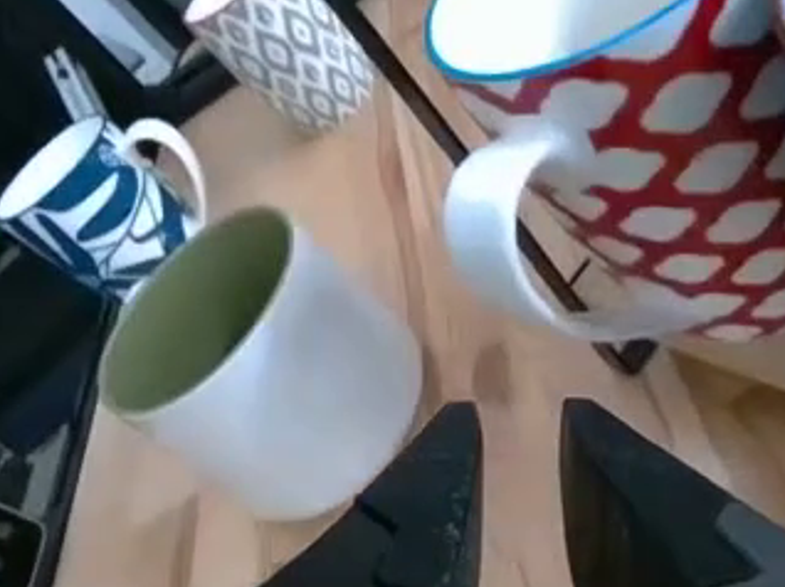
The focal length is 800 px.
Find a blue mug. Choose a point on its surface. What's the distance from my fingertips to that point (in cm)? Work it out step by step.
Where the fingertips would meet: at (525, 435), depth: about 10.9 cm
Blue mug: at (95, 213), depth: about 43.2 cm
Forward = object depth - fingertip depth = 43.2 - 10.9 = 32.3 cm
Right of the fingertips: about -20.2 cm
Down from the fingertips: about -6.5 cm
Total distance = sqrt(forward^2 + right^2 + down^2) = sqrt(32.3^2 + (-20.2)^2 + (-6.5)^2) = 38.6 cm
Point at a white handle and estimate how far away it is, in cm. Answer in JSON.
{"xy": [539, 146], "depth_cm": 15.0}
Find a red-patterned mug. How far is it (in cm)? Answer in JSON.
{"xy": [606, 50], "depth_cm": 13.4}
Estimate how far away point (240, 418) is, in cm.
26.6
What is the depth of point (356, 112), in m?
0.53
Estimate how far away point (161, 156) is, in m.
0.67
